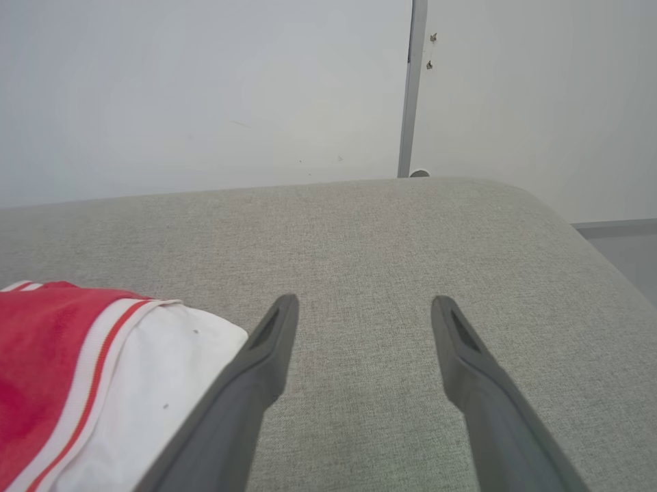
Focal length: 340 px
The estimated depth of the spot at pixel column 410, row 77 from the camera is 19.4 in.
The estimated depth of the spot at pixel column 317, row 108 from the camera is 19.7 in.
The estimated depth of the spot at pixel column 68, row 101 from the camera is 18.2 in.
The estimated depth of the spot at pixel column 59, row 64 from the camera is 17.2 in.
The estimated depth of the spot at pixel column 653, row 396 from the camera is 6.9 in.
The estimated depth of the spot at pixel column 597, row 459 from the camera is 6.0 in.
